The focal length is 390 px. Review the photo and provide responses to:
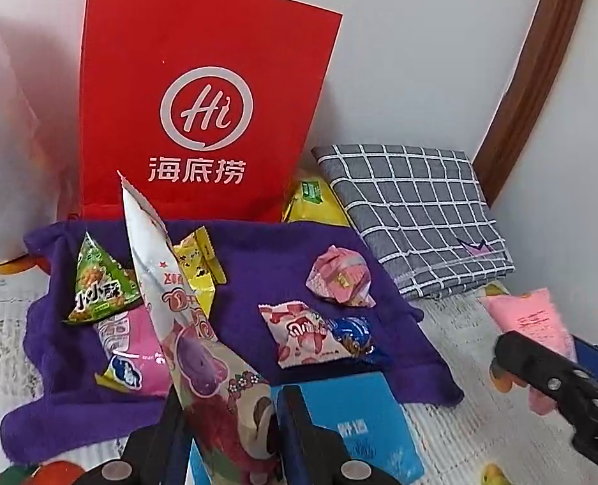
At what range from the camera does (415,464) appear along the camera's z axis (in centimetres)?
22.3

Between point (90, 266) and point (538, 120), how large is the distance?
0.76m

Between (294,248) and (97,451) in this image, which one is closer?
(97,451)

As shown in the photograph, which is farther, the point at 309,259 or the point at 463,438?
the point at 309,259

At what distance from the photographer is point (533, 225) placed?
66.1 cm

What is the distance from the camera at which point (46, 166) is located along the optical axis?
1.027 ft

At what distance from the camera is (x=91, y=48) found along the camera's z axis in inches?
9.96

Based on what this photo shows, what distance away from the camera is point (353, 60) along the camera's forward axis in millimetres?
493

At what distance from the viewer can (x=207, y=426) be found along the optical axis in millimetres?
97

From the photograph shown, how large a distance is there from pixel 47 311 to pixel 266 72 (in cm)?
27.5

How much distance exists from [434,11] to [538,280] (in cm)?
50.1

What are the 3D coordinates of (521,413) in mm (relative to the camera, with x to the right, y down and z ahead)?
(266, 181, 369)

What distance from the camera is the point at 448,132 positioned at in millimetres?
651

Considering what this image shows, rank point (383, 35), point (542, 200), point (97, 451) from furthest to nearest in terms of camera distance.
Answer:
point (542, 200) > point (383, 35) > point (97, 451)

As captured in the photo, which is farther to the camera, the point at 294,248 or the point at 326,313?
the point at 294,248

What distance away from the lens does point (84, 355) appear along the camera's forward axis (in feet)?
0.85

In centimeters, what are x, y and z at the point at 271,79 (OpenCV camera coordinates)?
(-2.0, -15.2, 34.2)

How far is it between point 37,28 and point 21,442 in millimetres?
387

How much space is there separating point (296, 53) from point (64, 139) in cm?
27.3

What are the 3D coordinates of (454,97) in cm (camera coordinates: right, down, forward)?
(27.2, -25.3, 60.6)

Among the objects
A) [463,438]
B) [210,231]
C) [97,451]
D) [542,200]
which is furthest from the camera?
[542,200]

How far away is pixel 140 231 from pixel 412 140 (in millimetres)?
592

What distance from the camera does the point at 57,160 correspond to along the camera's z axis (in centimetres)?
39.1
